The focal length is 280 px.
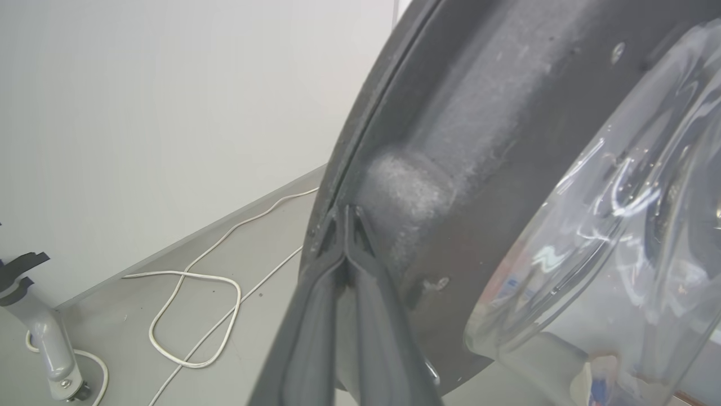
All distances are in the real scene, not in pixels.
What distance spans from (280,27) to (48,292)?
825 millimetres

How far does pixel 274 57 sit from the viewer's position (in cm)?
72.2

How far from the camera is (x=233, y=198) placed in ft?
2.735

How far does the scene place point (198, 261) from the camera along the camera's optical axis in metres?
0.778

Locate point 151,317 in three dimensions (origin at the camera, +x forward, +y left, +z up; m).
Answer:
(0.635, 0.484, -0.291)

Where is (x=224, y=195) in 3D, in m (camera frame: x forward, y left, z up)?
(0.804, 0.385, -0.005)

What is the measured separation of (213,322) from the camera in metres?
0.638

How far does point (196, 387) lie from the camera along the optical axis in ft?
1.735

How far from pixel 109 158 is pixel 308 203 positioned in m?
0.575

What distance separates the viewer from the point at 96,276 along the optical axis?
649 millimetres

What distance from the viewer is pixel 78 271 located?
2.016 ft

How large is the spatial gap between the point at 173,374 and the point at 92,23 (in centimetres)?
66.9

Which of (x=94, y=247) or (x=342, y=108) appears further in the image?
(x=342, y=108)

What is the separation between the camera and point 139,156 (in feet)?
1.973

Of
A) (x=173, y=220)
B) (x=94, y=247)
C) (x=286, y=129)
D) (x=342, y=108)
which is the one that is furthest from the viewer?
(x=342, y=108)

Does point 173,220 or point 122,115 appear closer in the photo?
point 122,115

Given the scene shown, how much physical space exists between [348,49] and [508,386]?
0.992 metres

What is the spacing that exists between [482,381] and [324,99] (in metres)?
0.876

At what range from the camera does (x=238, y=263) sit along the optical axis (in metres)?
0.779

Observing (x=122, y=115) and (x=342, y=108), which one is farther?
(x=342, y=108)

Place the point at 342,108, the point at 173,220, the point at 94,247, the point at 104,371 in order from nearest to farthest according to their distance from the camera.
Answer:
1. the point at 104,371
2. the point at 94,247
3. the point at 173,220
4. the point at 342,108

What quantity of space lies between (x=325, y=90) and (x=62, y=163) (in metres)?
0.676

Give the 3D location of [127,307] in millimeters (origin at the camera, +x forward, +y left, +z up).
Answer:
(655, 561, -277)
